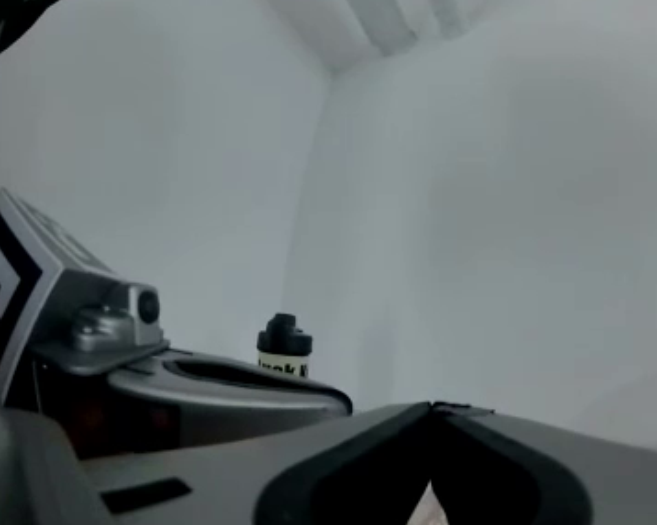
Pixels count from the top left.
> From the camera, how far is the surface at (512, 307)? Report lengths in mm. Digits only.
420
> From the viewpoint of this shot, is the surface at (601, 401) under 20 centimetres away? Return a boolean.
False
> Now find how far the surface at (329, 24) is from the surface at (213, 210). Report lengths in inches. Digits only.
28.9
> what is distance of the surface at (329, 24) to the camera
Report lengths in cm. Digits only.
80.9
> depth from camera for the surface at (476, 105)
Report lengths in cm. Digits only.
56.8
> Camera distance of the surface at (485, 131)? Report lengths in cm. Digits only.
53.7
